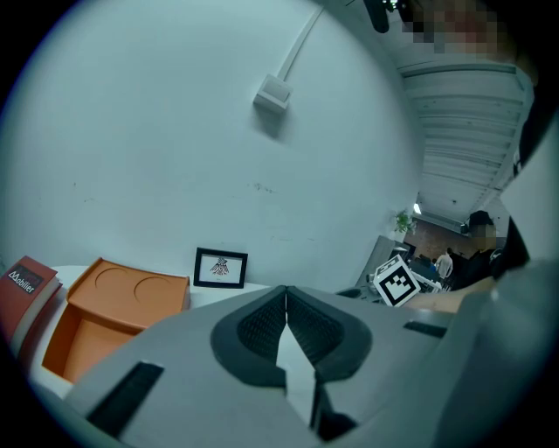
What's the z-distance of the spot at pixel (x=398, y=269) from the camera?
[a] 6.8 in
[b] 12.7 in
[a] 6.8 in
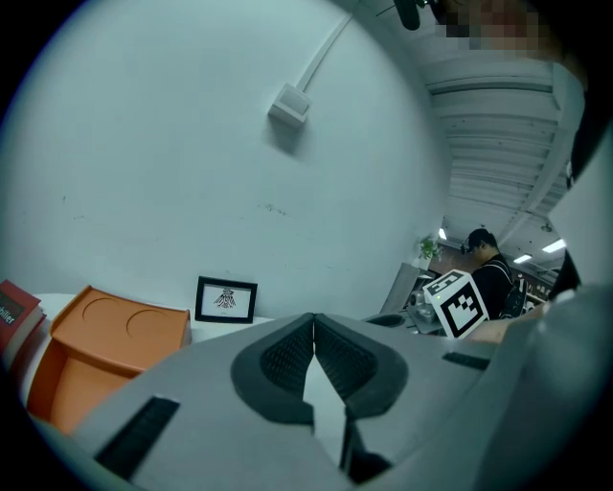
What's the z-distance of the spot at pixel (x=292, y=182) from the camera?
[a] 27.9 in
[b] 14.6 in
[b] 14.6 in
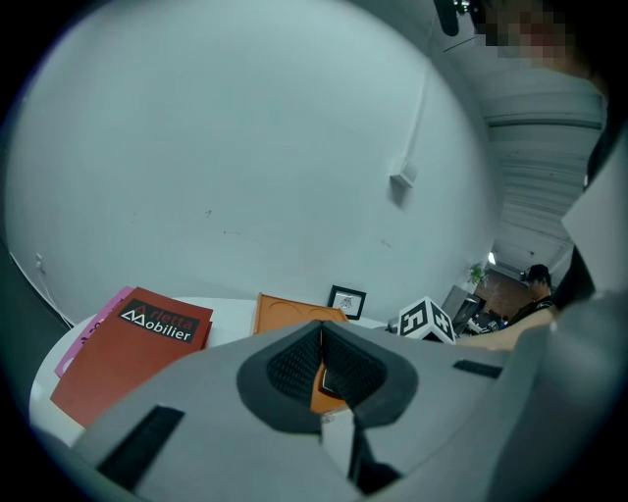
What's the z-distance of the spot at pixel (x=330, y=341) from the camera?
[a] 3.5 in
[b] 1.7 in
[a] 3.5 in
